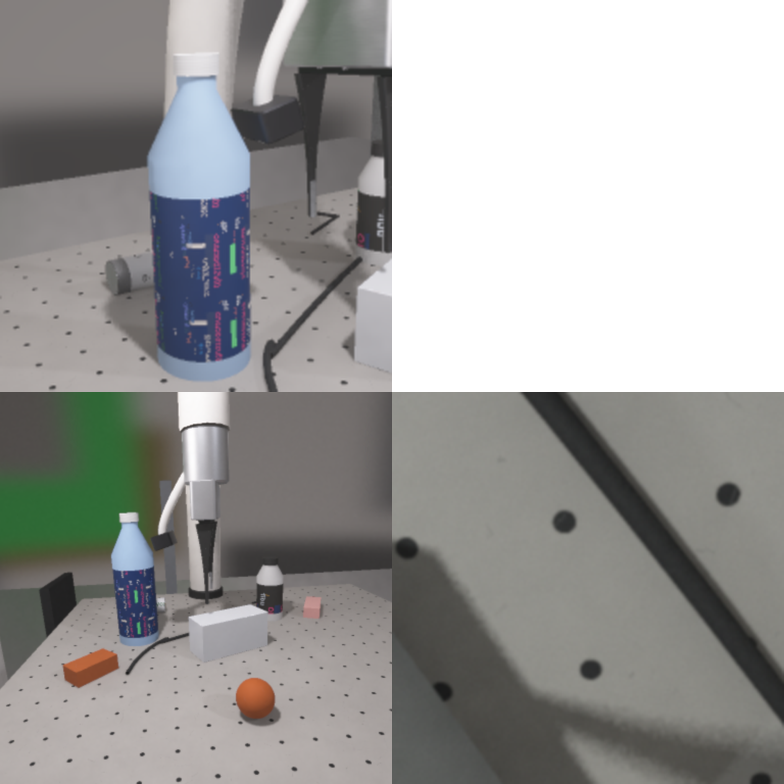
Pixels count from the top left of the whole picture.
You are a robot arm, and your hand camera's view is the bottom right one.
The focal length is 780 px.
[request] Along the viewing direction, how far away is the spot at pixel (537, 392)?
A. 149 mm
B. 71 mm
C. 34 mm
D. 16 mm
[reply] A.
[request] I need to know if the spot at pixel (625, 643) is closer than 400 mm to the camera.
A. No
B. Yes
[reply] B.
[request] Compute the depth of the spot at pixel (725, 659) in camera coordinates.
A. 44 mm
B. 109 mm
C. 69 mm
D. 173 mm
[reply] D.
